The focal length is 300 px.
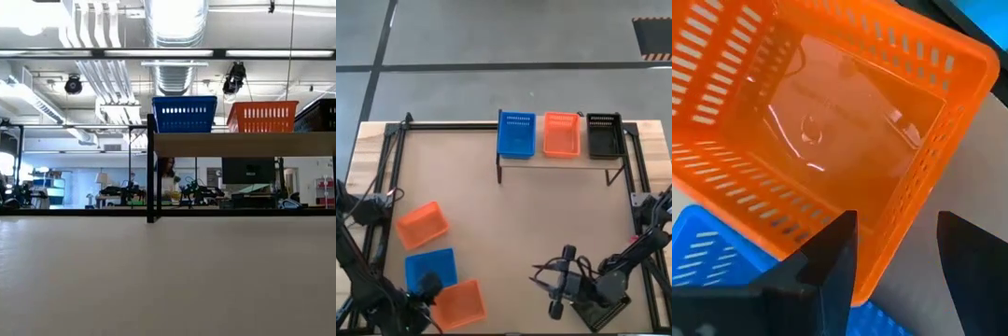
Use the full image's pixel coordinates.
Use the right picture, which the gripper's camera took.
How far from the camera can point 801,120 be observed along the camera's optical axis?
203mm

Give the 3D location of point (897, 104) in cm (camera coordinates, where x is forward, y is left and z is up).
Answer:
(18.1, -3.5, 3.8)

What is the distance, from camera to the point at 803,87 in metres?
0.20

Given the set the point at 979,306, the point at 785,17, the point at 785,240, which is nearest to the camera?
the point at 979,306

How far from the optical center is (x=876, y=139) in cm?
18.6

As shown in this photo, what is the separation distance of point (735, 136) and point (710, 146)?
0.02 metres

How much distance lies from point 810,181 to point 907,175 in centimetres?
6.6

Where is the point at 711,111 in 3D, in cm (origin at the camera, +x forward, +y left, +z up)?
(21.1, 8.5, 3.8)

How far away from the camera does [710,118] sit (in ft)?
0.70

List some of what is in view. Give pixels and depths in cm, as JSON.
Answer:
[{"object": "orange basket", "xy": [803, 140], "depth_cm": 20.3}]

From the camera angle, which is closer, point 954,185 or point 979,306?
point 979,306

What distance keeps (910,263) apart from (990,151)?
0.08 metres

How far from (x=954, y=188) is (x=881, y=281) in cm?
7.2

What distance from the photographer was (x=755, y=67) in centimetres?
21.1

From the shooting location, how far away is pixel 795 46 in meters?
0.20

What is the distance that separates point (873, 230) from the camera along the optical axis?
184 mm

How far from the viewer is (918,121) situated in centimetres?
17.6

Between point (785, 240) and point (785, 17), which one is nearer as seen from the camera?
point (785, 240)
